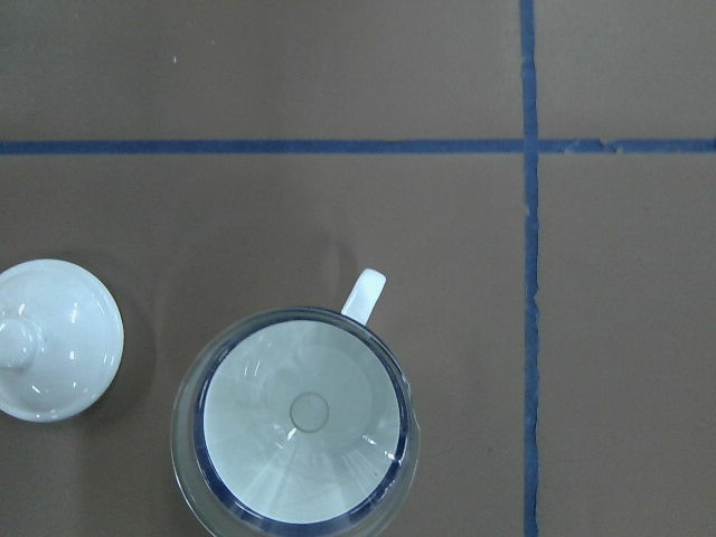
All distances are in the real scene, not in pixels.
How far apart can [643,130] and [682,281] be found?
0.120 meters

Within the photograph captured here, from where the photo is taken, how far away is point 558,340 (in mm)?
386

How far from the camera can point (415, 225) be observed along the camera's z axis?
39.4cm

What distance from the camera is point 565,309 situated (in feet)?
1.273

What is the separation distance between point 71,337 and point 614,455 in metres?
0.398

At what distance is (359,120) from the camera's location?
402 millimetres

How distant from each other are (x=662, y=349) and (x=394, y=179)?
23.6cm

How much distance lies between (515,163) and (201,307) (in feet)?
0.855

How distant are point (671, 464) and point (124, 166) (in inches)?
18.19

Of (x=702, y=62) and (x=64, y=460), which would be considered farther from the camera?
(x=702, y=62)

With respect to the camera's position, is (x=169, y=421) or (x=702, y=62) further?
(x=702, y=62)

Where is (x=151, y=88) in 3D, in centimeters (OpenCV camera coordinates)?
(-16.0, -14.1, 40.3)

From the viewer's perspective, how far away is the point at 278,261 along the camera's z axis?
391 millimetres

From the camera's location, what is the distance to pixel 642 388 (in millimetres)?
382

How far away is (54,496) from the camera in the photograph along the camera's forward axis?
1.220 ft

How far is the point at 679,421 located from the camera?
38.0cm

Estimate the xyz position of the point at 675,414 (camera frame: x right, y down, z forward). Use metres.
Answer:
(0.232, 0.105, 0.380)

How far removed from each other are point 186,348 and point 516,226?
26.3 cm

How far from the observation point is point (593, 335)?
1.267 ft

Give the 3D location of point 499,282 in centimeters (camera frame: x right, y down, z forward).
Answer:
(10.6, 0.8, 39.0)

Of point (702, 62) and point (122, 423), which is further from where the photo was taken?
point (702, 62)
